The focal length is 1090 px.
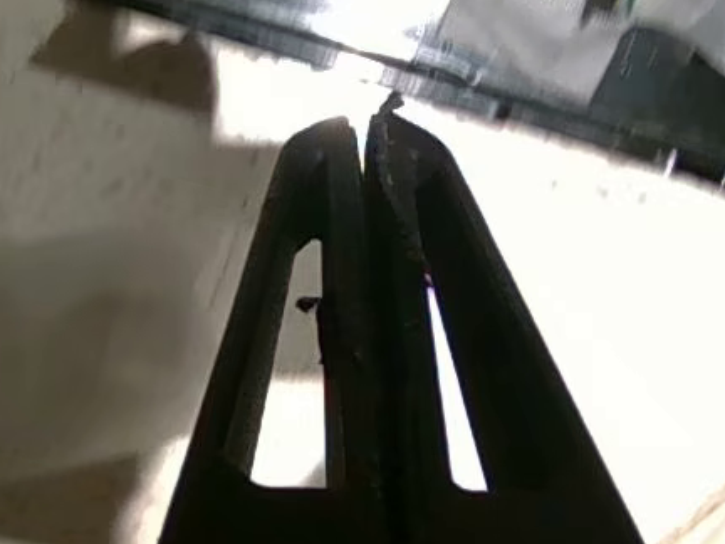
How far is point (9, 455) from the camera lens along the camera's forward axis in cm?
22.6

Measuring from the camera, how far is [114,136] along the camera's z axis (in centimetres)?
24.1

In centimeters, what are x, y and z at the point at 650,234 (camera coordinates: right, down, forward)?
(6.8, -1.0, 26.5)

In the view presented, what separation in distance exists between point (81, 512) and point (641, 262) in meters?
0.145

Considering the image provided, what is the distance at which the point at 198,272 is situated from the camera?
9.73 inches

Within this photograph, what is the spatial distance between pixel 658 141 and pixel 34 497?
0.541ft

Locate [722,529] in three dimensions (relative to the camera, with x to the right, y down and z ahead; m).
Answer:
(0.086, 0.062, 0.276)

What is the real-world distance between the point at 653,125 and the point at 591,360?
58 mm

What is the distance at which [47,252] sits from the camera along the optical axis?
23.2 centimetres

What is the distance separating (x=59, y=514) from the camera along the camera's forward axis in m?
0.256

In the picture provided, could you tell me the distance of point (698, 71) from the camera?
0.811ft

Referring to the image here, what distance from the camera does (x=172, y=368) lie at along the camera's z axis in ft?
0.775

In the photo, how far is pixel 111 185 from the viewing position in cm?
24.3

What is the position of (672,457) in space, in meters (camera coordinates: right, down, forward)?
(0.075, 0.045, 0.278)

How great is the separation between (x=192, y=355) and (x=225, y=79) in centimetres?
6.2

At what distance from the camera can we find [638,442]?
0.275 m
